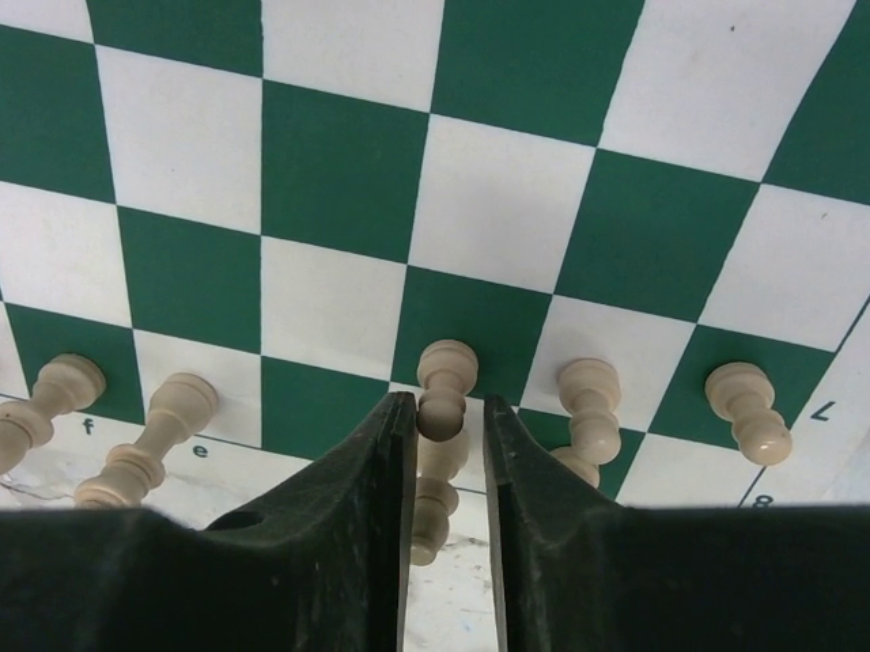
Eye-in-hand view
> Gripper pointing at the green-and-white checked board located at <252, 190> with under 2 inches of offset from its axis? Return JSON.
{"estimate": false}
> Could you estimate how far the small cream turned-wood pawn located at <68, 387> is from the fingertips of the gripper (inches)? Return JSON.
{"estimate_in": 4.3}
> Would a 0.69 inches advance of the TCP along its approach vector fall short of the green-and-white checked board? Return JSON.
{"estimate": true}
